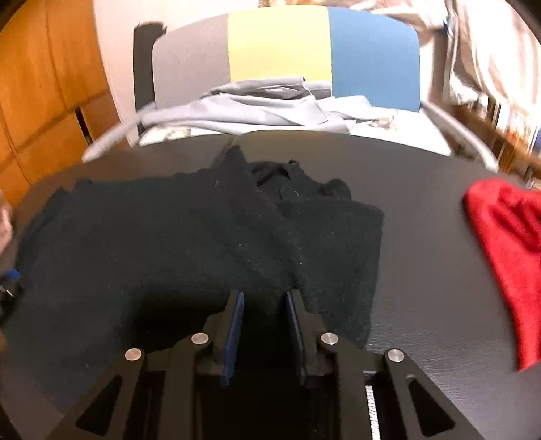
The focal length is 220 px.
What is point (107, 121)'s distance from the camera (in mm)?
1041

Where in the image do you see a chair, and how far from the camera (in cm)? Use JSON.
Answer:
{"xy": [281, 48], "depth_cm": 66.6}

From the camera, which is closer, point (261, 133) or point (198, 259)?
point (198, 259)

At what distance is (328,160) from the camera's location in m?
0.302

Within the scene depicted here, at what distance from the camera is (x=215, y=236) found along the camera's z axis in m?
0.164

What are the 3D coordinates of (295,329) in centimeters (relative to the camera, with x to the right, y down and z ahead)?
(1.1, 4.5, 8.4)

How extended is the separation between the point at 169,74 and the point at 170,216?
0.950 m

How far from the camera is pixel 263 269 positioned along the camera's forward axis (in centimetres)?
14.2

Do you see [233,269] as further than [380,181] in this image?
No

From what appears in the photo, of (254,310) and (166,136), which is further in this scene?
(166,136)

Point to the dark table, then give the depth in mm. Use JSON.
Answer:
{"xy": [433, 186], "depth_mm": 254}

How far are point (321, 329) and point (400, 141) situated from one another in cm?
64.3

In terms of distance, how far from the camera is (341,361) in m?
0.062

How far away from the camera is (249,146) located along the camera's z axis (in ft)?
1.135

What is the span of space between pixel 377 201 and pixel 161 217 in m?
0.226

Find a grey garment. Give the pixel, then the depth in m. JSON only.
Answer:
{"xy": [256, 110], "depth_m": 0.637}

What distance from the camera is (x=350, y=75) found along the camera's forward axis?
680mm

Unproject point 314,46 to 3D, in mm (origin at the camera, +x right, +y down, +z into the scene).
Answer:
(167, -661, 642)

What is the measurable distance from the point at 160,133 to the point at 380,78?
33.51 inches

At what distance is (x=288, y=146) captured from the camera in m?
0.336

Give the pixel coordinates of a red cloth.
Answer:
(516, 244)
